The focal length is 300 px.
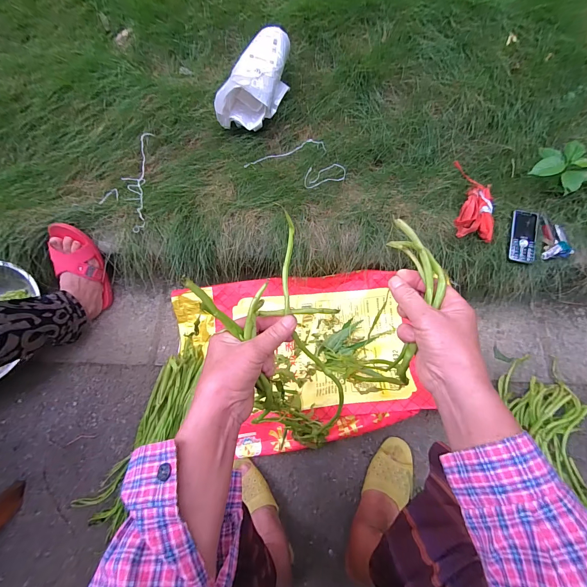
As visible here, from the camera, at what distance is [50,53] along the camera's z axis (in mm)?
969

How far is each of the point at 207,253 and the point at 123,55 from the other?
0.78 metres

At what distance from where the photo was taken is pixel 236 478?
34.1 cm

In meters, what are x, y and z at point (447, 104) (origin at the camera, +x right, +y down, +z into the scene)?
(0.450, -0.554, 0.868)

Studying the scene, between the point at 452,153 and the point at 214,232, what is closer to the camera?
the point at 214,232

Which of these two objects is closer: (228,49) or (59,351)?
(59,351)

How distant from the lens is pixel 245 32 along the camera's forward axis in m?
0.98

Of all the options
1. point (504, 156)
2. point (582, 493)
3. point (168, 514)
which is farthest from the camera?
point (504, 156)

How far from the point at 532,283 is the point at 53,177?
1253 millimetres

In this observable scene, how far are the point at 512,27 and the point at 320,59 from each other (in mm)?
619

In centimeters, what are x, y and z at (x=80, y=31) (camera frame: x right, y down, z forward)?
(-70.9, -87.6, 100.7)

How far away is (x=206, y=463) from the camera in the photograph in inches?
10.18

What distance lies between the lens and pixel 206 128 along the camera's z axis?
34.26 inches

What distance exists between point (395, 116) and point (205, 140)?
21.53 inches

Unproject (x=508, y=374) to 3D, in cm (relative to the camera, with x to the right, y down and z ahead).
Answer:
(51.4, 19.2, 71.8)

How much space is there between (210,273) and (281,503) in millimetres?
540

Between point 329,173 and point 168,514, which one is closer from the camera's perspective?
point 168,514

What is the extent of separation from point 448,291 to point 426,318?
0.06 meters

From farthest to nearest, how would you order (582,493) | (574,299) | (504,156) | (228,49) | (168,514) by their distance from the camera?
(228,49) > (504,156) > (574,299) > (582,493) > (168,514)

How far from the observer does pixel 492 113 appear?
0.86 m

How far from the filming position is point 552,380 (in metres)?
0.73

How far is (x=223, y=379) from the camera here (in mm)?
279

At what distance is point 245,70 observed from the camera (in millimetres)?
757
